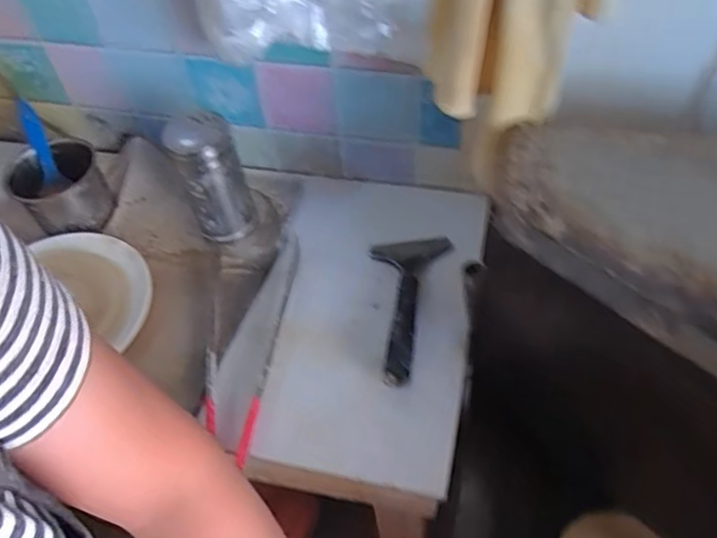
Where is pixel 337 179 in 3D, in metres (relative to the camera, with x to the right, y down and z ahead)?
(-0.030, -0.126, 0.848)

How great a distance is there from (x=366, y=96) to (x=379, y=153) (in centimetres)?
8.8

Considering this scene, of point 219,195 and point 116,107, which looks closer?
point 219,195

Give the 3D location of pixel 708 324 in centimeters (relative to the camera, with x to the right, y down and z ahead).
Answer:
(23.4, 3.7, 39.8)

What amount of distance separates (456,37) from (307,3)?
183mm

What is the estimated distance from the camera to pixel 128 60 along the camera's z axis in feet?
2.61

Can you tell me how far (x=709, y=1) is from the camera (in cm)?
55.4

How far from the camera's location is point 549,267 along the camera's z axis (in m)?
0.44

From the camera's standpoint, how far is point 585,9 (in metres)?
0.49

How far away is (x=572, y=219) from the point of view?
472mm

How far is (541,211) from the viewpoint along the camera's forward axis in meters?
0.48

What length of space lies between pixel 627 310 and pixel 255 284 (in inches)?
17.70

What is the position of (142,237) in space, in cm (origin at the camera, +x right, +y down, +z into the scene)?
(-29.1, -4.2, 80.4)

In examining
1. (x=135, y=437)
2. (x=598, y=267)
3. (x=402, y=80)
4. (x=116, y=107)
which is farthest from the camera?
(x=116, y=107)

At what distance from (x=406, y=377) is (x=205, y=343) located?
0.789 ft

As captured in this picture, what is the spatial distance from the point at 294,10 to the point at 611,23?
32.6 cm

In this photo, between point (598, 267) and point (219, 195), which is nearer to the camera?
point (598, 267)

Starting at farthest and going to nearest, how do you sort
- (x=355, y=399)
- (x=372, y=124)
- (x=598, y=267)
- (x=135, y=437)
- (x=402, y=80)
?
(x=372, y=124) → (x=402, y=80) → (x=355, y=399) → (x=598, y=267) → (x=135, y=437)

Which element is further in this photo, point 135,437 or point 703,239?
point 703,239

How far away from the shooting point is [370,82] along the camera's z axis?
72.4 centimetres

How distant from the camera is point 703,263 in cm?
42.7

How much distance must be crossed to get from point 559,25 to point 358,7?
19.2 cm

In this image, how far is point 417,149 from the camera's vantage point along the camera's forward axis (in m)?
0.78
